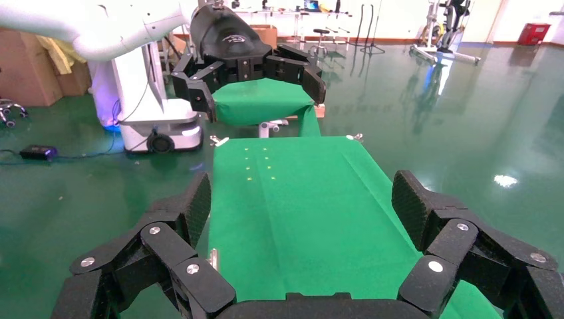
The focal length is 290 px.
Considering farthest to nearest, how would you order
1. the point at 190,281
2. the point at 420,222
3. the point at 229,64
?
the point at 229,64
the point at 420,222
the point at 190,281

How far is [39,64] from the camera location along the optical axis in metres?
2.883

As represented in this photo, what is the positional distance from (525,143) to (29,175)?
368.8cm

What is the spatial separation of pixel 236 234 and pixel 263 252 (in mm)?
90

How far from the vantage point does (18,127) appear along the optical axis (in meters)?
2.605

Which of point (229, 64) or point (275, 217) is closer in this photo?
point (229, 64)

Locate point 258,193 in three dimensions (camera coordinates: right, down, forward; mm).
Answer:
(-75, 91, 856)

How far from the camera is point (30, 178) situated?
197.0 centimetres

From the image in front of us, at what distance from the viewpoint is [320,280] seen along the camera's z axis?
618 millimetres

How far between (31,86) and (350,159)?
3.438 metres

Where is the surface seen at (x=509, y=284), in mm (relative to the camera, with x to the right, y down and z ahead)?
(72, 39, 92)

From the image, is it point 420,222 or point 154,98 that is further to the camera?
point 154,98

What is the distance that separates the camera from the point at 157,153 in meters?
2.237

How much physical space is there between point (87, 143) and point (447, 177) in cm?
274.7

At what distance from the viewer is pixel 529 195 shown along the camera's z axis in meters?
1.747

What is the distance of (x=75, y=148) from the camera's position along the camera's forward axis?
7.559ft

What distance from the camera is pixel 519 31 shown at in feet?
17.148

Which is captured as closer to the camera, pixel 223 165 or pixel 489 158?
pixel 223 165

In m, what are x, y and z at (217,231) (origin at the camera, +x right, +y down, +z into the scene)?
(-0.169, 0.175, 0.734)

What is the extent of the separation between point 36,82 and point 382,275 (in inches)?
144.63

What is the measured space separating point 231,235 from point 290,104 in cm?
114.9

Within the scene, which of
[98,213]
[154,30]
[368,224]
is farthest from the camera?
[98,213]

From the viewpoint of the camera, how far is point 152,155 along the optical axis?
87.10 inches
